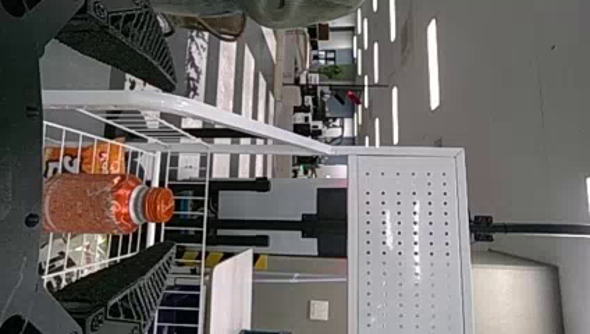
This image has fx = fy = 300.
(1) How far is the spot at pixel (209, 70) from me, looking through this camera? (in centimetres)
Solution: 299.3 centimetres
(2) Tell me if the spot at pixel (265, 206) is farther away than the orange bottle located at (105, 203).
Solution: Yes
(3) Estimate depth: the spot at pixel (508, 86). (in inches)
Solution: 97.2 inches
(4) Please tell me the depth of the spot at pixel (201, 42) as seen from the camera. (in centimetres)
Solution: 280.7 centimetres
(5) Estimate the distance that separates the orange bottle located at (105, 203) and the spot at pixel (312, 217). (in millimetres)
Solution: 1149 millimetres
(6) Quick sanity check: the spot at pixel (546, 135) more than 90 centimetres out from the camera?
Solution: Yes
